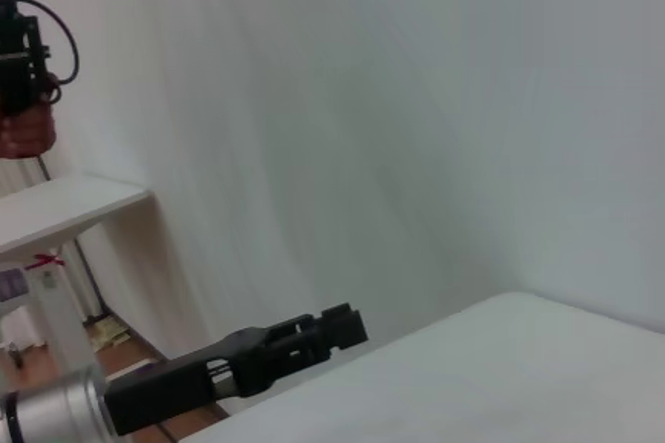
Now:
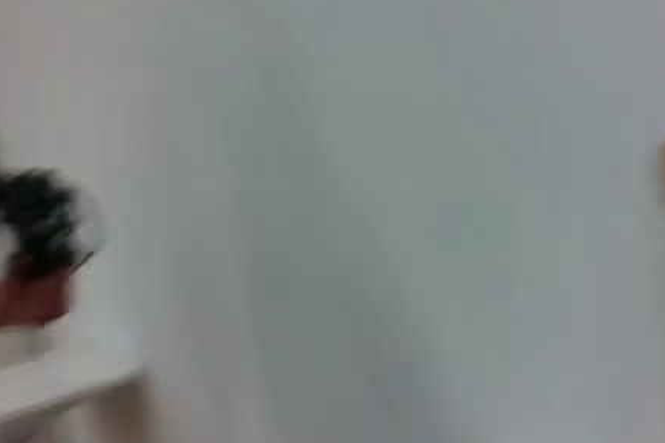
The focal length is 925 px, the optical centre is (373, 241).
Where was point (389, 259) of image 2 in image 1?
[391, 65]
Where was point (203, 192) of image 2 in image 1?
[184, 3]
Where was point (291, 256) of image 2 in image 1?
[285, 69]
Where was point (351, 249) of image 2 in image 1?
[349, 56]
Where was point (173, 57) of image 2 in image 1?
out of view
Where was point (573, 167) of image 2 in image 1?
out of view
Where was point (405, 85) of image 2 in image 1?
out of view
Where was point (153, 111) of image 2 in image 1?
out of view
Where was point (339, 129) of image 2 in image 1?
out of view
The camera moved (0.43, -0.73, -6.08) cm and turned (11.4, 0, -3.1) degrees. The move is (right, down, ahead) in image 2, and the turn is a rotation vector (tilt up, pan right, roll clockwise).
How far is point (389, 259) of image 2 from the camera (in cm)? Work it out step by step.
In image 1: (391, 65)
Lens distortion: small
Without the rotation = (391, 65) rotated by (-11.4, 0, 3.1) degrees = (395, 252)
Shift in y = 252 - 259 = -7 px, too small to triangulate
Depth by eye ≈ 100.1 cm
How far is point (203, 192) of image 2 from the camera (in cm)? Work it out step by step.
In image 1: (184, 3)
Lens distortion: small
Without the rotation = (184, 3) rotated by (-11.4, 0, 3.1) degrees = (198, 183)
Shift in y = 183 - 192 = -9 px, too small to triangulate
Depth by eye ≈ 144.9 cm
